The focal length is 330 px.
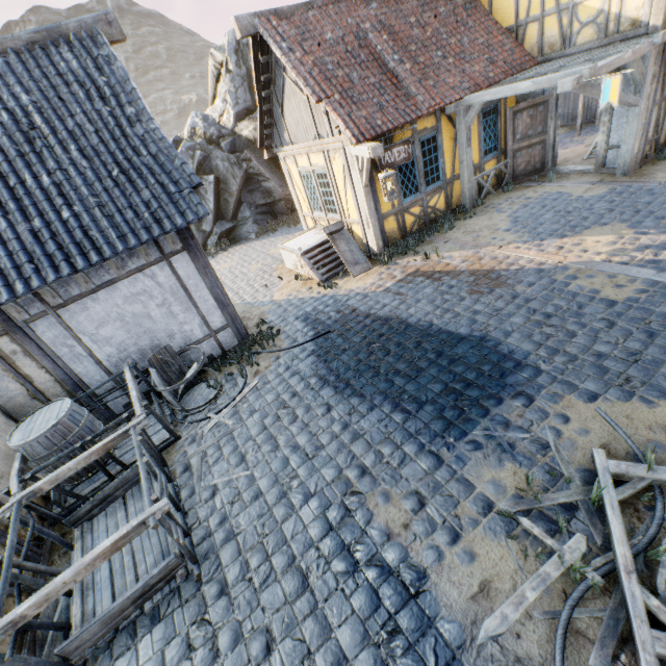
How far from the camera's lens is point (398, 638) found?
2.90m

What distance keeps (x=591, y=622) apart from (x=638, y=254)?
6208 millimetres

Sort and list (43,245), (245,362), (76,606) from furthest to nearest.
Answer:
(245,362) > (43,245) > (76,606)

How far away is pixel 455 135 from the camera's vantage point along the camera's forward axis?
9.12m

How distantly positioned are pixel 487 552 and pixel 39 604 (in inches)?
164

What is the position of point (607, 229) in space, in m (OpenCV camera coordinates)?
(5.82, -2.20, 7.06)

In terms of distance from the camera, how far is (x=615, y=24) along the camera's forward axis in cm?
771

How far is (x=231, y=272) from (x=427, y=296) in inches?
303

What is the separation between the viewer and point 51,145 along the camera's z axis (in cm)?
514

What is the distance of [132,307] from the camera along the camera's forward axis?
20.1ft

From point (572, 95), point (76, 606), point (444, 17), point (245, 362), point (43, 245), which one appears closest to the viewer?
point (76, 606)

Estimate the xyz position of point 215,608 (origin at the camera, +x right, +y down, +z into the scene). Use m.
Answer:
(-1.23, 2.89, 3.50)

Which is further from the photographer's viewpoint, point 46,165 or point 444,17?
point 444,17

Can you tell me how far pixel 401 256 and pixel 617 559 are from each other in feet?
24.1

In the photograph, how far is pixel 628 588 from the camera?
2598mm

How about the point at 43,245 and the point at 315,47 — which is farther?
the point at 315,47

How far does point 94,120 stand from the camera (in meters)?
5.38

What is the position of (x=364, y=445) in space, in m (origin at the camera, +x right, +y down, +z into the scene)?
(0.43, 1.54, 4.55)

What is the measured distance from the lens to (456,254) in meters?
8.14

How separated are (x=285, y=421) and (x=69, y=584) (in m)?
2.96

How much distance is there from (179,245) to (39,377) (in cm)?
330

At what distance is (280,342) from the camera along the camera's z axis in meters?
7.28

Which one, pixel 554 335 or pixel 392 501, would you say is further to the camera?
pixel 554 335
